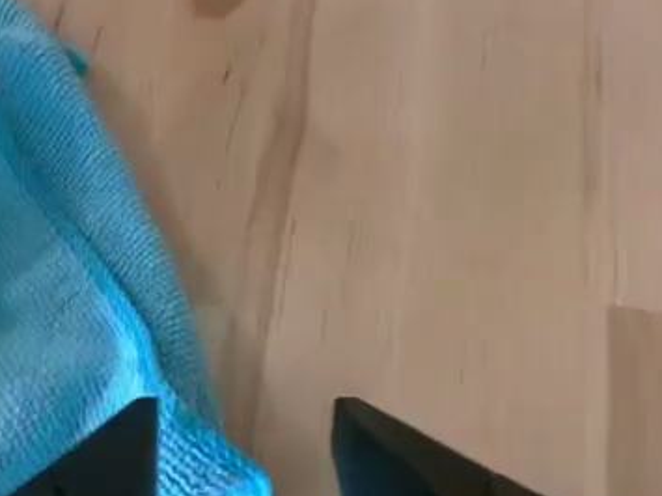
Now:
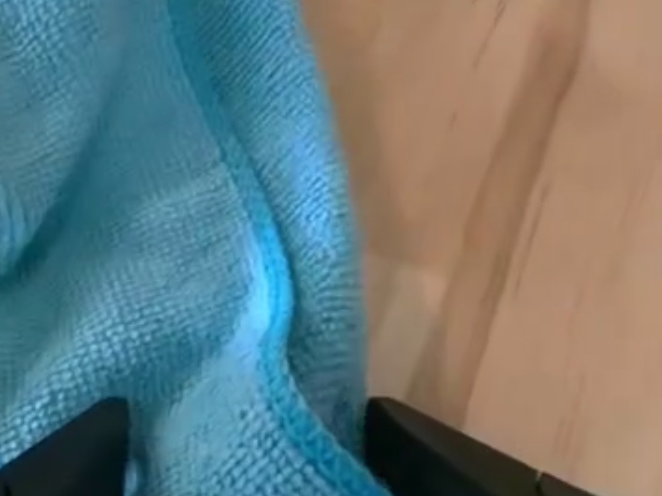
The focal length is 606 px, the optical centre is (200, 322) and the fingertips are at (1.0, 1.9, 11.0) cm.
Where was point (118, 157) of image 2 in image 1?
out of view
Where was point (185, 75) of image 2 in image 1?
[13, 174]
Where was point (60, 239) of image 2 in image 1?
out of view
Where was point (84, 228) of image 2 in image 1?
out of view
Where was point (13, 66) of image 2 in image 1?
out of view
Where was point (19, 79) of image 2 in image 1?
out of view
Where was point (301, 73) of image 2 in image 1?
[107, 157]
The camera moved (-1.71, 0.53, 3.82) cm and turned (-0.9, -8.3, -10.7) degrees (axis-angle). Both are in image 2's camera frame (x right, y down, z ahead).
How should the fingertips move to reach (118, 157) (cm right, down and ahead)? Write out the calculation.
Match in image 1: out of view, so can't triangulate
Depth by eye ~ 11.9 cm
Right of the camera = (x - centre x) * depth / focal length = (118 - 200) * 11.9 / 606 = -1.6 cm
Down from the camera = (y - centre y) * depth / focal length = (157 - 322) * 11.9 / 606 = -3.2 cm
From the fingertips = (right, down, depth) - fingertips = (-1.6, -3.2, 11.9) - (1.0, 1.9, 11.0) = (-2.6, -5.1, 0.9) cm
Is that point where the fingertips would close? no
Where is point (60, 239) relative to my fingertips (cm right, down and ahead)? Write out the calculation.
Match in image 1: out of view, so can't triangulate
Depth by eye ~ 11.6 cm
Right of the camera = (x - centre x) * depth / focal length = (60 - 200) * 11.6 / 606 = -2.7 cm
Down from the camera = (y - centre y) * depth / focal length = (239 - 322) * 11.6 / 606 = -1.6 cm
From the fingertips = (right, down, depth) - fingertips = (-2.7, -1.6, 11.6) - (1.0, 1.9, 11.0) = (-3.7, -3.5, 0.6) cm
Is that point where the fingertips would close? no
